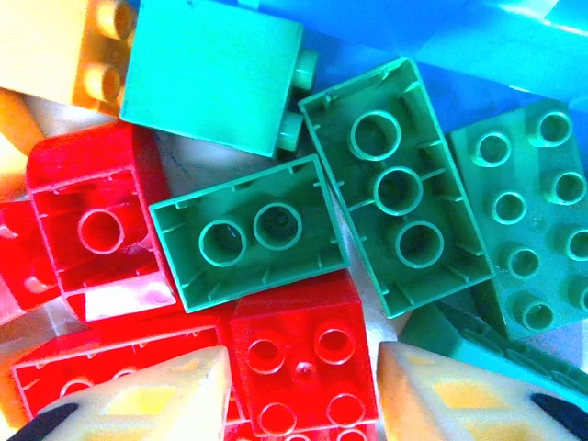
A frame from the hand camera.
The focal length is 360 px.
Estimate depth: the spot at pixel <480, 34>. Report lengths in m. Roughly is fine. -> 0.07 meters
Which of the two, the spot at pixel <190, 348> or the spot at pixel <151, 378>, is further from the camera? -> the spot at pixel <190, 348>
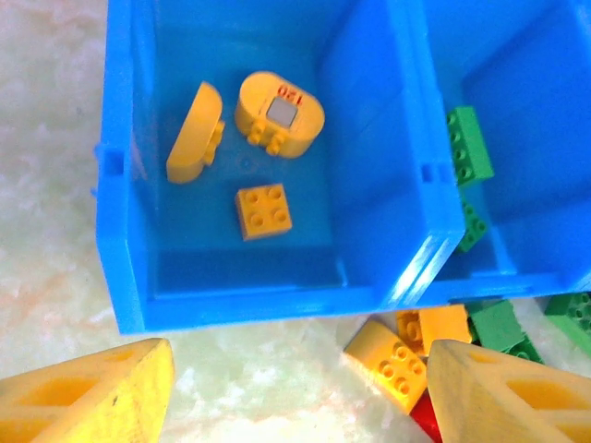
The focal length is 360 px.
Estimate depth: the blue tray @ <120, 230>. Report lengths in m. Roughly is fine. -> 0.13 meters
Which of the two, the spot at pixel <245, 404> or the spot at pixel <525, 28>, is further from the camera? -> the spot at pixel <525, 28>
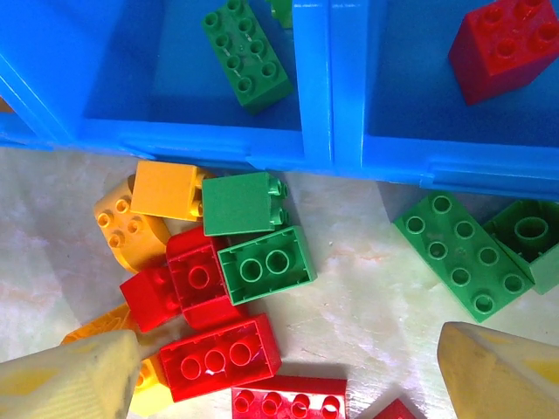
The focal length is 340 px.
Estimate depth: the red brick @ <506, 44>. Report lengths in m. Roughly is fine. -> 0.15 meters
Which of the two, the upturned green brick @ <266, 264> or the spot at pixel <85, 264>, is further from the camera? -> the spot at pixel <85, 264>
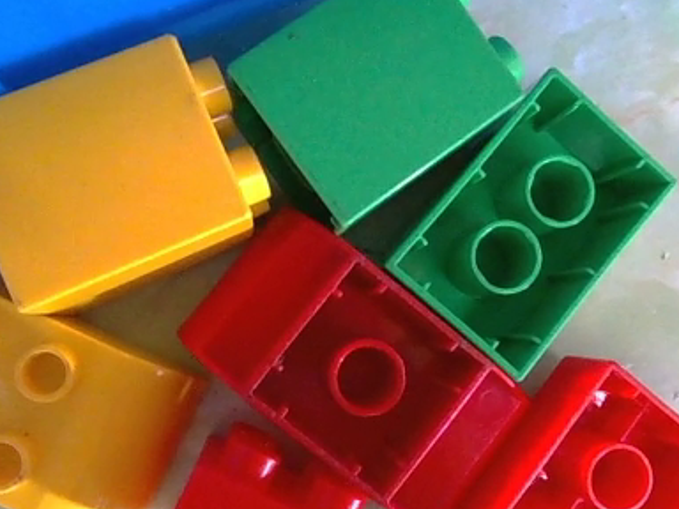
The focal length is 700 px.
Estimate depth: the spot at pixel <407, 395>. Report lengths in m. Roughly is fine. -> 0.12 meters
